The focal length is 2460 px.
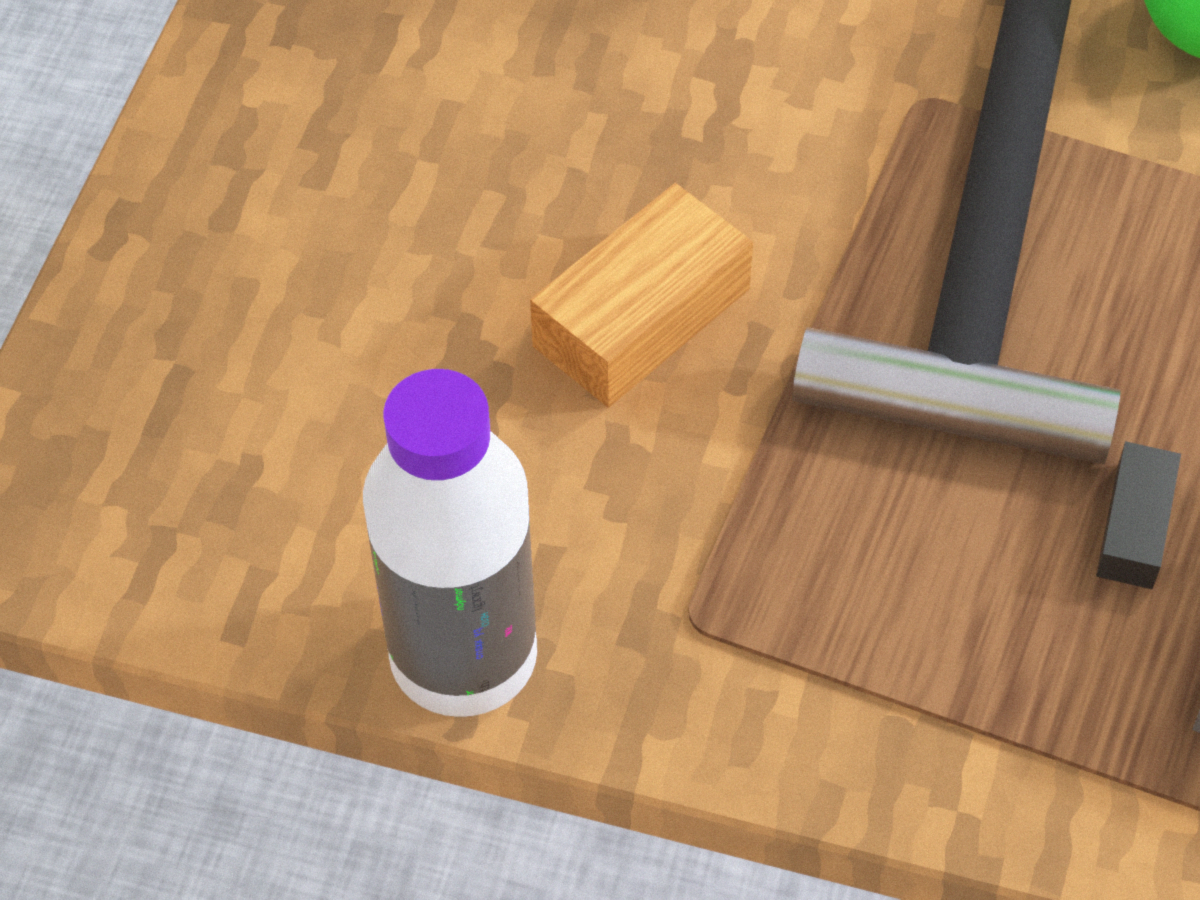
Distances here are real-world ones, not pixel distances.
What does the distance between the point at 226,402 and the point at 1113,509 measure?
0.312 m

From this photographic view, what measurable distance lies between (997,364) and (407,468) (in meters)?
0.254

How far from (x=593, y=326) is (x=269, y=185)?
0.153 metres

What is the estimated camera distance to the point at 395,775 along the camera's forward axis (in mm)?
1677

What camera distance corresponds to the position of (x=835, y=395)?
85.2 cm

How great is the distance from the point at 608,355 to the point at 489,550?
0.144 meters

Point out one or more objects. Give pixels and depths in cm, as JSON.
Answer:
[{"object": "hammer", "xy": [978, 287], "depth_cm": 86.7}]

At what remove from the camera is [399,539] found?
2.374ft

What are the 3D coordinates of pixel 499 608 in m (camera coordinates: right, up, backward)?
(-0.031, -0.049, -0.757)

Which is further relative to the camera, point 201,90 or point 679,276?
point 201,90

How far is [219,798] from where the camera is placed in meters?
1.669

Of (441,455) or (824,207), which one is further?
(824,207)

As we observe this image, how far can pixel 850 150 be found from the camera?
36.92 inches

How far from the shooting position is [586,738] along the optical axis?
803 mm

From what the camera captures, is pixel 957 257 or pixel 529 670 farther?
pixel 957 257

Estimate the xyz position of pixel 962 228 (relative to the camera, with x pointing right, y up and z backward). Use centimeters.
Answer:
(13.1, 8.0, -88.7)

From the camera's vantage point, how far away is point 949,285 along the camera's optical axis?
0.873 meters

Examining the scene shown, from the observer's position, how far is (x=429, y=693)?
79.8cm
